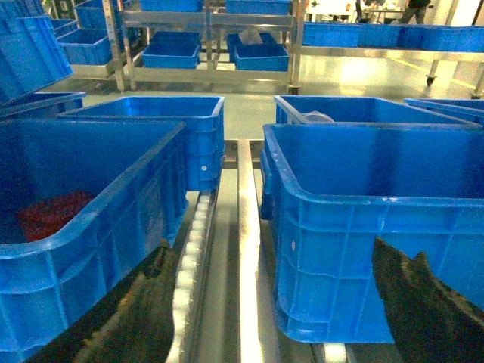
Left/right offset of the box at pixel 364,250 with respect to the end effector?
right 9 centimetres
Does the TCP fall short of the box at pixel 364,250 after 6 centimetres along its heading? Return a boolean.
true
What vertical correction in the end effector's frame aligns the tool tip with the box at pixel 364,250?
down 11 centimetres
